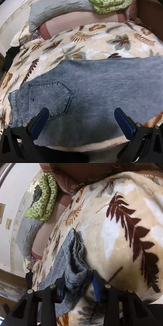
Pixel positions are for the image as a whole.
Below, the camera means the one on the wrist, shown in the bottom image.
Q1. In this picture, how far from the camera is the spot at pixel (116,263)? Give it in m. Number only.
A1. 0.095

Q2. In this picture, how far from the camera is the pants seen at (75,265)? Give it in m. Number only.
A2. 0.118

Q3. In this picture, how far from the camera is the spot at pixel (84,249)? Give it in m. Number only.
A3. 0.160

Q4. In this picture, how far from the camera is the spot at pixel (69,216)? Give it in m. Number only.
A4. 0.395

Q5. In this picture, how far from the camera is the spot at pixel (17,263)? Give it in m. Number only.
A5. 1.114

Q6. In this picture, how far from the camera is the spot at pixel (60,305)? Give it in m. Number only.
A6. 0.138

